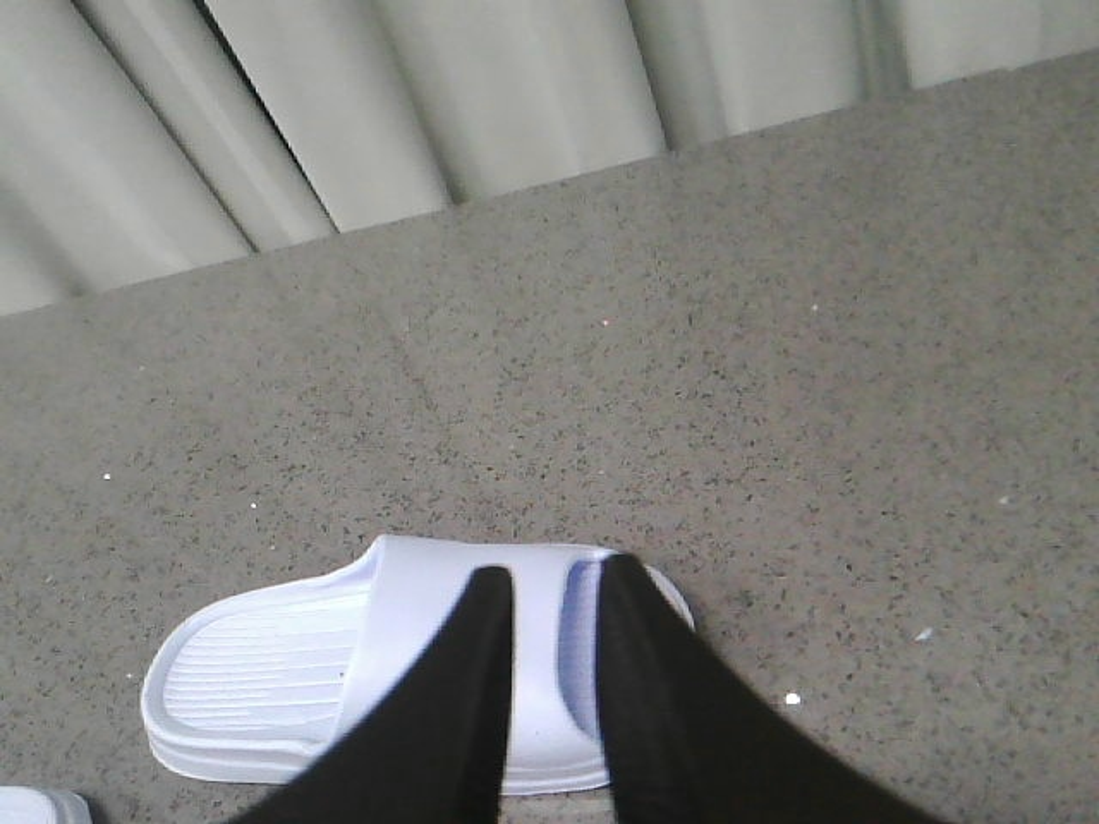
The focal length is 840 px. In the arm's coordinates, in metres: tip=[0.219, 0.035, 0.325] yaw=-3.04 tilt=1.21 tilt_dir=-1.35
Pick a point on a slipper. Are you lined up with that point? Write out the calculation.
Slipper: pixel (272, 670)
Spot straight below the gripper: below the image
Offset right in the image ≈ -0.184 m
Offset up in the image ≈ 0.124 m
Image right, in the arm's axes = (cos(yaw), sin(yaw)) = (cos(-3.04), sin(-3.04)) = (-0.995, -0.101)
Image up, in the arm's axes = (-sin(yaw), cos(yaw)) = (0.101, -0.995)
Move = offset right × image right + offset up × image up = -0.184 × (-0.995, -0.101) + 0.124 × (0.101, -0.995) = (0.196, -0.105) m
New position = tip + move = (0.219, 0.035) + (0.196, -0.105) = (0.415, -0.070) m
Distance to move = √(0.196² + (-0.105)²) = 0.222 m
Lined up (within 0.02 m)? 0.222 ≥ 0.02, so no
